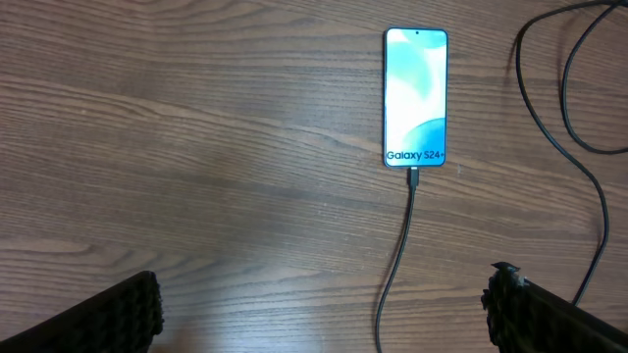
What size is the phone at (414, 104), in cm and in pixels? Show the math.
Real size: about 15.7 cm
Endpoints: (413, 166), (416, 28)
Size in the image = sqrt((416 - 413)^2 + (166 - 28)^2) = 138 px
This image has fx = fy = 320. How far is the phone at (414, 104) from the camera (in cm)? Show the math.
Depth = focal length * real size / size in the image = 320 * 15.7 / 138 = 36.4 cm
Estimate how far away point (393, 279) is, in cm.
39.0
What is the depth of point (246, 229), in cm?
36.1
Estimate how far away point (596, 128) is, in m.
0.41
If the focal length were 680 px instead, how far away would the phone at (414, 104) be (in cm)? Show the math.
Depth = focal length * real size / size in the image = 680 * 15.7 / 138 = 77.4 cm
